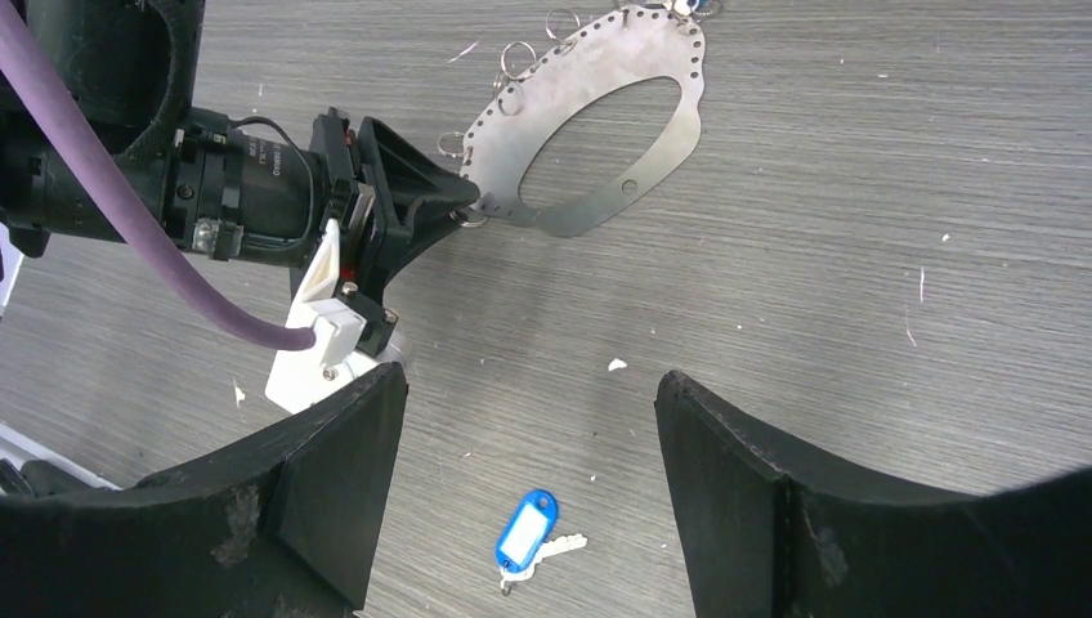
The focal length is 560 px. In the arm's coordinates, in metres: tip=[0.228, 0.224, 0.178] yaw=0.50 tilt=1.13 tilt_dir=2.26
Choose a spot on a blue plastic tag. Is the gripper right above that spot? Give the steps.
Blue plastic tag: at (532, 520)
Spot straight below the gripper: (646, 413)
Offset right in the picture ≈ -0.065 m
Offset up in the picture ≈ -0.058 m
Picture right, in the arm's axes = (cos(yaw), sin(yaw)) = (cos(0.50), sin(0.50)) = (0.878, 0.479)
Picture up, in the arm's axes = (-sin(yaw), cos(yaw)) = (-0.479, 0.878)
Move = offset right · picture right + offset up · picture up = -0.065 · (0.878, 0.479) + (-0.058) · (-0.479, 0.878) = (-0.029, -0.082) m
Goal = tip + move = (0.228, 0.224) + (-0.029, -0.082) = (0.199, 0.142) m
Length of the move = √((-0.029)² + (-0.082)²) = 0.087 m
Lined up (within 0.02 m)? 0.087 ≥ 0.02, so no
